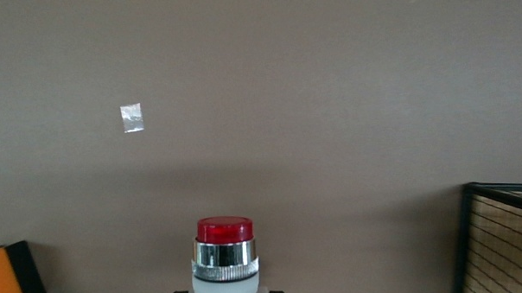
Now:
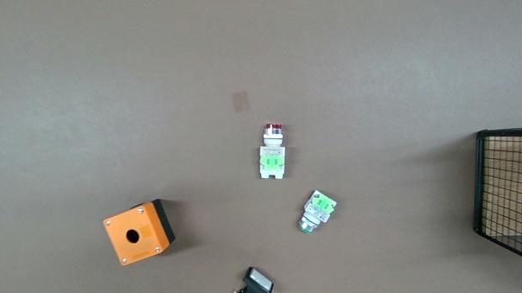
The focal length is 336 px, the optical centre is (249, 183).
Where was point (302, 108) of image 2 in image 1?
[216, 132]
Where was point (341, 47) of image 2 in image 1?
[274, 48]
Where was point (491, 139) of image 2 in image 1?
[480, 200]
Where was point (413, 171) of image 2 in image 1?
[368, 233]
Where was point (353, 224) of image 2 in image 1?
out of view
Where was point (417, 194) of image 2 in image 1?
[373, 264]
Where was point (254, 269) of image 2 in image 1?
out of view
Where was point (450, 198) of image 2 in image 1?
[419, 274]
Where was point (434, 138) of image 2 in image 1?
[400, 189]
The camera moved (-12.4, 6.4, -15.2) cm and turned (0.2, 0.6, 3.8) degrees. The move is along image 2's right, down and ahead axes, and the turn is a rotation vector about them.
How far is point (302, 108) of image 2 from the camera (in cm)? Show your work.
Match in image 1: (216, 132)
Lens distortion: small
Corrected for the turn = (216, 132) rotated by (-0.2, -0.6, -3.8) degrees = (209, 136)
Parallax in x = 209 - 302 = -93 px
Pixels from centre = 209 - 249 = -40 px
Depth = (focal length * move right - pixels from centre * move ahead) / parallax = (336 * (-12.4) - (-40) * (-15.2)) / (-93) = (-4166.4 - 608) / (-93) = -4774.4 / (-93) = 51.3 cm
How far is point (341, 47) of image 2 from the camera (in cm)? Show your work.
Match in image 1: (274, 48)
Lens distortion: small
Corrected for the turn = (274, 48) rotated by (-0.2, -0.6, -3.8) degrees = (261, 48)
Parallax in x = 261 - 341 = -80 px
Pixels from centre = 261 - 249 = 12 px
Depth = (focal length * move right - pixels from centre * move ahead) / parallax = (336 * (-12.4) - 12 * (-15.2)) / (-80) = (-4166.4 - (-182.4)) / (-80) = -3984 / (-80) = 49.8 cm
